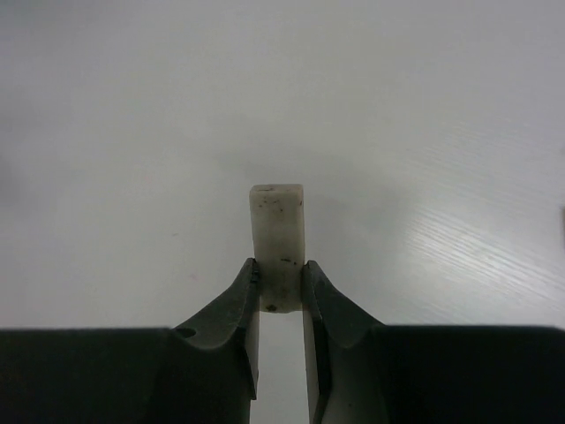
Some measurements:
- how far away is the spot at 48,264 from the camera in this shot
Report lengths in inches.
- approx. 15.1 inches
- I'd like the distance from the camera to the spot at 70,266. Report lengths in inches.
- approx. 14.7 inches
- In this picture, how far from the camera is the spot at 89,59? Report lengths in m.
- approx. 0.372 meters
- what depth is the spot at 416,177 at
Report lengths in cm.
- approx. 27.8 centimeters
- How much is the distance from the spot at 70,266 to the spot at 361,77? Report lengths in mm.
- approx. 354 millimeters
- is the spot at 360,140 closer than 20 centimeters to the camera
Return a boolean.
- false
